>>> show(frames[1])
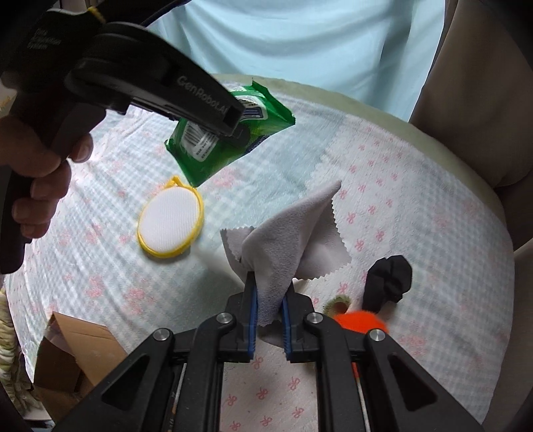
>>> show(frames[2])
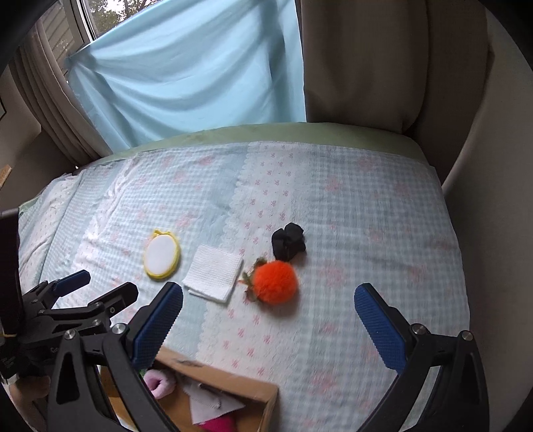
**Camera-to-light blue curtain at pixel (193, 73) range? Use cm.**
63 centimetres

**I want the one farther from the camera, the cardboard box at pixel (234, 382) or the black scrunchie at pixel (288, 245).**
The black scrunchie

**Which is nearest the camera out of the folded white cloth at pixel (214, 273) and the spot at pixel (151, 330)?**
The spot at pixel (151, 330)

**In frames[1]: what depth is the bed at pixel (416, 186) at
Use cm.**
28 centimetres

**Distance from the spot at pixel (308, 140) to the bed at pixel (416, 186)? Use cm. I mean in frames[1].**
21 centimetres

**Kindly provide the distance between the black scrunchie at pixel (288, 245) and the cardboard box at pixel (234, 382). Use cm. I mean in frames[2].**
25 centimetres

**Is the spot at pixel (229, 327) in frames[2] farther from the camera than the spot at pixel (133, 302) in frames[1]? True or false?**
True

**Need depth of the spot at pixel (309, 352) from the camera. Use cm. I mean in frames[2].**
29 centimetres

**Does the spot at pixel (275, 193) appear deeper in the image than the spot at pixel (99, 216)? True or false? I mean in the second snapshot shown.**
False

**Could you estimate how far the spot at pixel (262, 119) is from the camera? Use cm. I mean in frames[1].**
14 centimetres

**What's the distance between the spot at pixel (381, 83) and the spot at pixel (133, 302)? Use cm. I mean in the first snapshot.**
85 centimetres

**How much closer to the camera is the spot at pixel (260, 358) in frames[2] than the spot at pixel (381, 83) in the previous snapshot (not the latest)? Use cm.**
18 centimetres

